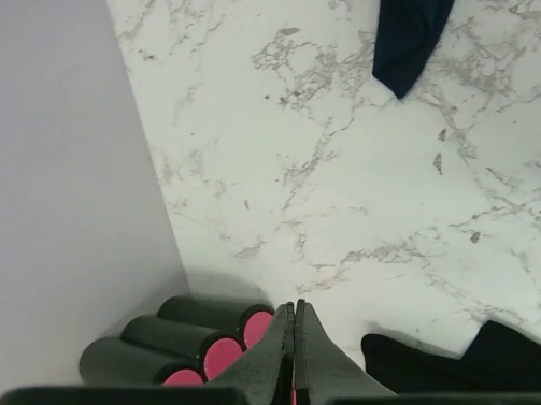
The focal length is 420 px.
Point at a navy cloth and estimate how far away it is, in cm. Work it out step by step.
Pixel: (409, 24)
Edge pixels: (375, 42), (433, 50)
Apparent size = √((433 - 375)² + (50 - 42)²) = 59 px
True size ≈ 4.2 cm
Distance from the camera = focal length · true size / apparent size = 420 · 4.2 / 59 = 29.9 cm
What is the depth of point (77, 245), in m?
0.51
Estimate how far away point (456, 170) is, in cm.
30.3
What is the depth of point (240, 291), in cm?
55.4
